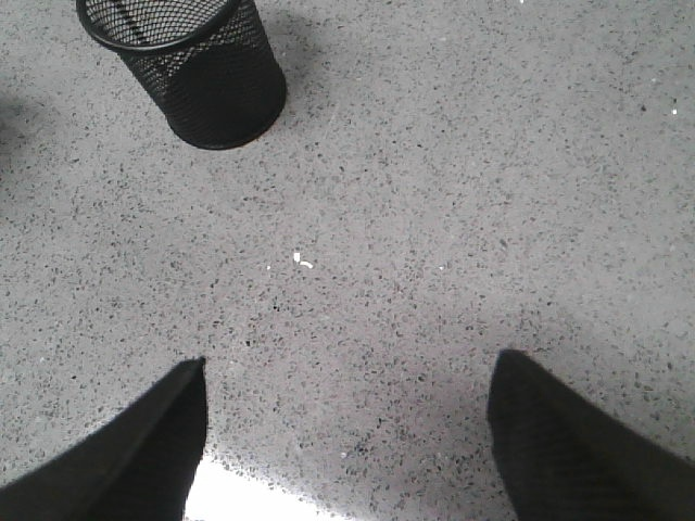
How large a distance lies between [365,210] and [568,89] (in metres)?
0.146

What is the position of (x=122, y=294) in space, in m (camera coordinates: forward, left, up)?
(0.315, 0.135, -0.027)

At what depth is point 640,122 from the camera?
316mm

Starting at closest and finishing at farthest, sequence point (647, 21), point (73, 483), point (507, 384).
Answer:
point (73, 483), point (507, 384), point (647, 21)

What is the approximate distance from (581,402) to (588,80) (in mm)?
293

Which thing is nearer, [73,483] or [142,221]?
[73,483]

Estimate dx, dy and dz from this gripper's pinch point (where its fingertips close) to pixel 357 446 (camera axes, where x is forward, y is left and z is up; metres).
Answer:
(0.153, -0.002, -0.068)

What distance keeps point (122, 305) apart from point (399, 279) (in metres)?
0.162

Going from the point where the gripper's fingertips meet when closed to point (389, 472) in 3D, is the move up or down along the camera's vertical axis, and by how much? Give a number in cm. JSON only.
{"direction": "down", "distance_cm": 7.9}

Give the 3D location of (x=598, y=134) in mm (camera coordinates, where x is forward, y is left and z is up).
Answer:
(316, -146, 68)

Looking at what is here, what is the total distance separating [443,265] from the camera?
29.9 centimetres

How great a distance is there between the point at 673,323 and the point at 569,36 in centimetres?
18.9

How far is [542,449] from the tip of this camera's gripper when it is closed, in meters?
0.042

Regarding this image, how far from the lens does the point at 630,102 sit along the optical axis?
12.64 inches

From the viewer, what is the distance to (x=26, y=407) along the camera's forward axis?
29.7 centimetres

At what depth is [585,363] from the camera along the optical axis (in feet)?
0.892

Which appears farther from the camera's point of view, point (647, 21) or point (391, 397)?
point (647, 21)

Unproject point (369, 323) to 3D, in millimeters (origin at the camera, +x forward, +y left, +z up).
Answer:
(292, -10, -41)

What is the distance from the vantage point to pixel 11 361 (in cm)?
30.8

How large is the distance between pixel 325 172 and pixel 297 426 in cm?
14.9

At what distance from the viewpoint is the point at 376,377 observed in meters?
0.282

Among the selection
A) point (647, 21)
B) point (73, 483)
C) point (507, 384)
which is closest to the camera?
point (73, 483)

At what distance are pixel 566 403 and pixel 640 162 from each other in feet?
0.868

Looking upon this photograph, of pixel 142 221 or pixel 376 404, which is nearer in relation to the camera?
pixel 376 404

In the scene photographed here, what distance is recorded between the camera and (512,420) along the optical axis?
0.333ft

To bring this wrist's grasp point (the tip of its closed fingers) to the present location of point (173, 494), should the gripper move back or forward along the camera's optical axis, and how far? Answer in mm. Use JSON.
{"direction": "back", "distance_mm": 26}

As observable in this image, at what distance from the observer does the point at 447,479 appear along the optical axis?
26.1 centimetres
